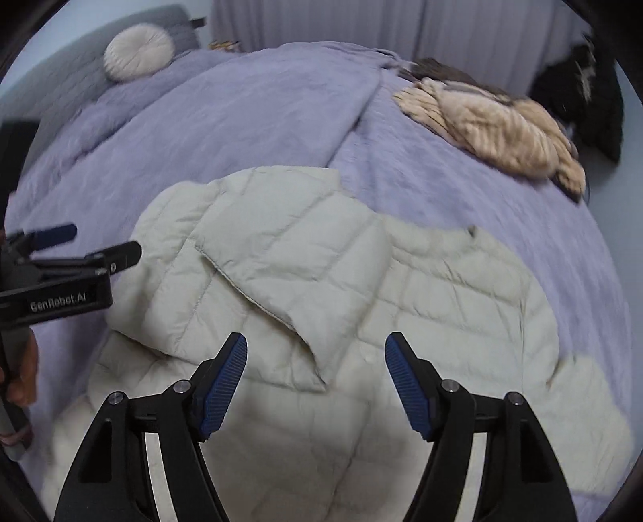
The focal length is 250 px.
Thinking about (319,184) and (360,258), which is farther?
(319,184)

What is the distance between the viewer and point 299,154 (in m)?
0.304

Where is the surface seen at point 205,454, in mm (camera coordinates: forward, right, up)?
(123, -75, -124)

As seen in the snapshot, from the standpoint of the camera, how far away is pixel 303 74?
467 millimetres

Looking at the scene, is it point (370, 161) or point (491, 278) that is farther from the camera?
point (370, 161)

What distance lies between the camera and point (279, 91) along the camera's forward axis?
1.329 ft

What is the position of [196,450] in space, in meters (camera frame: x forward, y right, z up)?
(0.048, -0.032, -0.048)

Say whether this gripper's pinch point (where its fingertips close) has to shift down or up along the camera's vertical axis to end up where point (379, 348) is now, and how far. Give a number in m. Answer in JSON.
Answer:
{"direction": "down", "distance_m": 0.023}

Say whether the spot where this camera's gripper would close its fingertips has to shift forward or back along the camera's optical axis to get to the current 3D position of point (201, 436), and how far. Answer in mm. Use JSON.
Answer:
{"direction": "back", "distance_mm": 70}

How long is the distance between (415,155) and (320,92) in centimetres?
25.6

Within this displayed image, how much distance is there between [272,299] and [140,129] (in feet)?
1.754

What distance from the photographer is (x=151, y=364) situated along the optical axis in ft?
0.510

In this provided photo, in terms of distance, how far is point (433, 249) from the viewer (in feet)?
0.770

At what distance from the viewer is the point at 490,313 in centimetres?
19.9

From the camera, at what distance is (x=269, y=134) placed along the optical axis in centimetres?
32.7

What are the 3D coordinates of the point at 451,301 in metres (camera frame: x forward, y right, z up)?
(0.207, 0.129, -0.026)

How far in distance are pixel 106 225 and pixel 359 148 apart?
1.261ft

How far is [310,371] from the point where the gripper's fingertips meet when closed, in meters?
0.054

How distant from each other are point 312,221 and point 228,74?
635mm

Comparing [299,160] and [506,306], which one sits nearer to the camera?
[506,306]

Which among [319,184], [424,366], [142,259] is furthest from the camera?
[319,184]

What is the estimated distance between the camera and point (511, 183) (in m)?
0.339

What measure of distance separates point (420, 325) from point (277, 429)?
0.473 feet

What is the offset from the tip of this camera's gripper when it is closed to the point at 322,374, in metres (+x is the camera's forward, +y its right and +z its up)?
(0.039, 0.004, -0.037)

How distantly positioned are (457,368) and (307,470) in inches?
5.79

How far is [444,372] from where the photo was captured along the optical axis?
175 millimetres

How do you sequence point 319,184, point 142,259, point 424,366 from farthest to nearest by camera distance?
point 319,184 > point 142,259 > point 424,366
